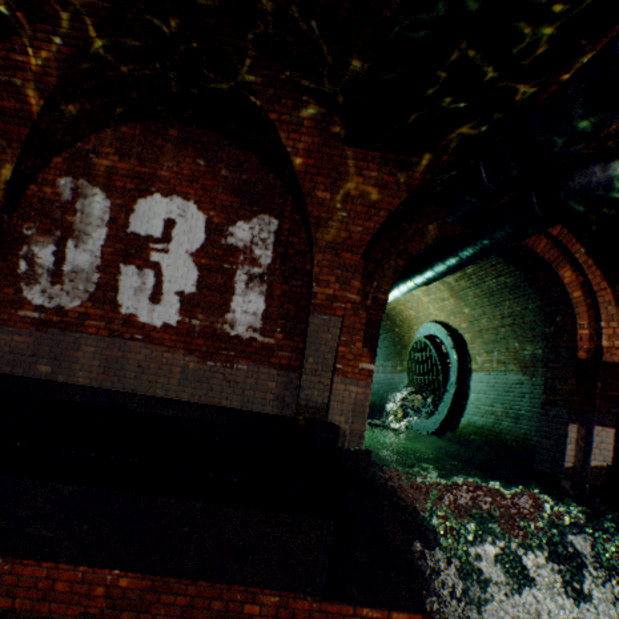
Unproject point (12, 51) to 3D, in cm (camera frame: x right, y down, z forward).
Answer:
(-345, -296, 500)

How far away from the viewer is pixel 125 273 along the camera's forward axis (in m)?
6.12

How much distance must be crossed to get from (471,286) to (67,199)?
8.73 meters

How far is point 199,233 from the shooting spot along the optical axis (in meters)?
6.38

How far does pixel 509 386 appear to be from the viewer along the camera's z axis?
9.68 m

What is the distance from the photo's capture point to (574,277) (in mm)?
7231

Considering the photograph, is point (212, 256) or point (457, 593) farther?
point (212, 256)

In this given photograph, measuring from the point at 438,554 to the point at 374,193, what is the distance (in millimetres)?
4469

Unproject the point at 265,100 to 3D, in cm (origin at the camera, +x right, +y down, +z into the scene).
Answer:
(-55, -247, 537)

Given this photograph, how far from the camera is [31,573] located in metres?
3.41

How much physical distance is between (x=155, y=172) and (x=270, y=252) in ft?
6.83

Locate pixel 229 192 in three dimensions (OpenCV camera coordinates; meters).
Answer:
(-1.23, -1.73, 6.54)

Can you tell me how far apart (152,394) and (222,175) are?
3.44m

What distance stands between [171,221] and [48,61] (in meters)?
2.26

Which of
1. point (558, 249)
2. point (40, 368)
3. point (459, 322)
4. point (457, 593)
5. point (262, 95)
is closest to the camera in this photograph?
point (457, 593)

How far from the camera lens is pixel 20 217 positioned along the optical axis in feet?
19.7

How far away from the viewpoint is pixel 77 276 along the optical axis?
6.01 metres

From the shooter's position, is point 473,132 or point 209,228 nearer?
point 473,132

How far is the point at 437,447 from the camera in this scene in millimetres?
11098

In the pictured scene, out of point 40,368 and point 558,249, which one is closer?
point 40,368

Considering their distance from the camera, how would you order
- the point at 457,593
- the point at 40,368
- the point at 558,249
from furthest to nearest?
the point at 558,249 > the point at 40,368 > the point at 457,593

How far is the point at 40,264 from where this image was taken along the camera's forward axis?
5.95 meters

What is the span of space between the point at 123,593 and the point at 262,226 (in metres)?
4.96
